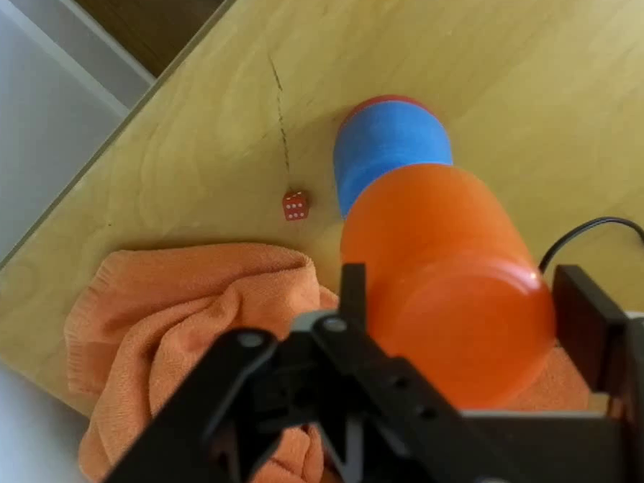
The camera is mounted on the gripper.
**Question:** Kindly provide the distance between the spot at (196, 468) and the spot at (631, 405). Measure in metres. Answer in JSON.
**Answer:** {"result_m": 0.074}

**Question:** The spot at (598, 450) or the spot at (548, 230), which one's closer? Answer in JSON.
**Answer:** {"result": "spot at (598, 450)"}

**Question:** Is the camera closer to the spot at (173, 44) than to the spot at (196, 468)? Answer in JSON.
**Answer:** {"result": false}

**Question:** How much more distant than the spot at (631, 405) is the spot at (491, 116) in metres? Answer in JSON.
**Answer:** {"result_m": 0.248}

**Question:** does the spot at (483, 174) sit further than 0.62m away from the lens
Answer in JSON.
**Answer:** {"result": false}

